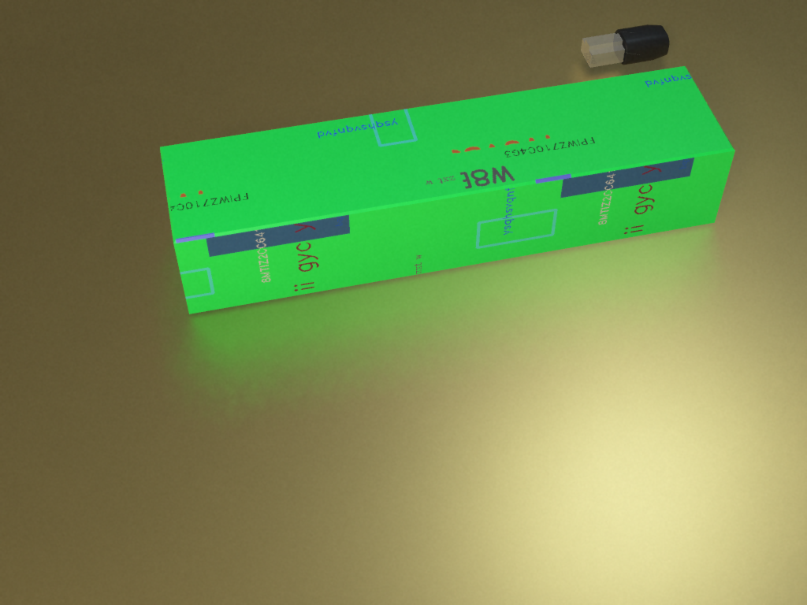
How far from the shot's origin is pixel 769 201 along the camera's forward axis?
46.0cm

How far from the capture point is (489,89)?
0.502 metres

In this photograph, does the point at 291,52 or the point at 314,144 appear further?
the point at 291,52

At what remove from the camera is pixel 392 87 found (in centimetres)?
50.3

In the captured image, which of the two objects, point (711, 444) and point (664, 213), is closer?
point (711, 444)

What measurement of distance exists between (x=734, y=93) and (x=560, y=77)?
72 millimetres

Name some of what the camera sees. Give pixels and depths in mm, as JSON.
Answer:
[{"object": "box", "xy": [441, 187], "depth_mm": 411}]

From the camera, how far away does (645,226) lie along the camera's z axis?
44.4 centimetres

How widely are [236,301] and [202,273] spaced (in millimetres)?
20

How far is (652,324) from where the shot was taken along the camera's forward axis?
0.422 meters

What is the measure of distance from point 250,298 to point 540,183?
0.109 m

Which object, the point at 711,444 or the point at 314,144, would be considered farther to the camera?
the point at 314,144

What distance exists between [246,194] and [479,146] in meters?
0.084

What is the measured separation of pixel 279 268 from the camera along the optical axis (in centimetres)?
41.7

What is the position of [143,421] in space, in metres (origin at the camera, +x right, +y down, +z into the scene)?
(-0.086, 0.039, 0.397)

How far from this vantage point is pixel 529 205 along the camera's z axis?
1.383ft

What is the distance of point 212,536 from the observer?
0.369m

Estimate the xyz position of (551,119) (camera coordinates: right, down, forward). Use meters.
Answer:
(0.053, -0.066, 0.433)
